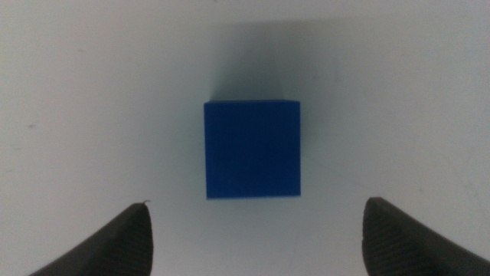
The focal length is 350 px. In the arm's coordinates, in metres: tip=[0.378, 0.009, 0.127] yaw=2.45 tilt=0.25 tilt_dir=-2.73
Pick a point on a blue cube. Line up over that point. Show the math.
Blue cube: at (250, 126)
Spot straight below the gripper: (239, 180)
Offset right in the picture ≈ 0.008 m
Offset up in the picture ≈ 0.027 m
Picture right, in the arm's axes = (cos(yaw), sin(yaw)) = (cos(2.45), sin(2.45)) = (-0.770, 0.638)
Picture up, in the arm's axes = (-sin(yaw), cos(yaw)) = (-0.638, -0.770)
Move = offset right × picture right + offset up × picture up = 0.008 × (-0.770, 0.638) + 0.027 × (-0.638, -0.770) = (-0.023, -0.016) m
Target = tip + move = (0.378, 0.009) + (-0.023, -0.016) = (0.355, -0.007) m
Length of the move = √((-0.023)² + (-0.016)²) = 0.028 m
Lined up before the move (within 0.02 m)? 0.028 ≥ 0.02, so no
